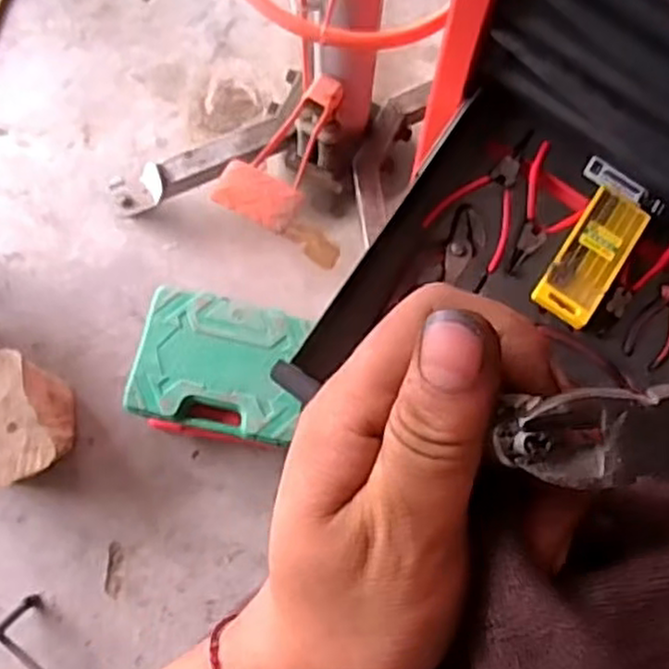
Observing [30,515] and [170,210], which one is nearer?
[30,515]

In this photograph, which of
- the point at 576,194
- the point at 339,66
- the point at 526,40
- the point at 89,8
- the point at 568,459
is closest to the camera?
the point at 568,459

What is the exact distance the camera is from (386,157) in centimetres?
143.5

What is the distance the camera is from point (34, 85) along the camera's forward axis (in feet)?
5.218

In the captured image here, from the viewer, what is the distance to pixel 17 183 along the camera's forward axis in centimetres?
155.9

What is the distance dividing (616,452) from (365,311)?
24.78 inches

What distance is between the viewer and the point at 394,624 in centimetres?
17.2

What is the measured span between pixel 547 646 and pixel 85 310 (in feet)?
4.641

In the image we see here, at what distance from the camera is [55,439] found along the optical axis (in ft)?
4.132

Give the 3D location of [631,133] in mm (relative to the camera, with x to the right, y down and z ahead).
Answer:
(311, -206, 733)

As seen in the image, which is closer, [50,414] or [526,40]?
[526,40]

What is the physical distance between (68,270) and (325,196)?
0.524 m

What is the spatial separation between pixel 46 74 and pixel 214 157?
428 mm

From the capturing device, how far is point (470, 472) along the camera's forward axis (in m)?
0.168

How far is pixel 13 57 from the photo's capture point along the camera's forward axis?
63.30 inches

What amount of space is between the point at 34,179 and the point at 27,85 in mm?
190

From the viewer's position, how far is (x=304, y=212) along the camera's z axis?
1.558 metres

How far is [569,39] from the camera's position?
702 mm

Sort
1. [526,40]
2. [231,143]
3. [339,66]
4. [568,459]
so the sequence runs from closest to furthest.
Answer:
[568,459]
[526,40]
[339,66]
[231,143]

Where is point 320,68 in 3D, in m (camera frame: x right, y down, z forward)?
(-0.012, -0.436, 1.275)

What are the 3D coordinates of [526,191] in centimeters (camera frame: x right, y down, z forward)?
(22.1, -16.0, 81.0)

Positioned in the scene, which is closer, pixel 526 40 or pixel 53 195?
pixel 526 40

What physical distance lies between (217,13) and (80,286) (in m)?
0.656
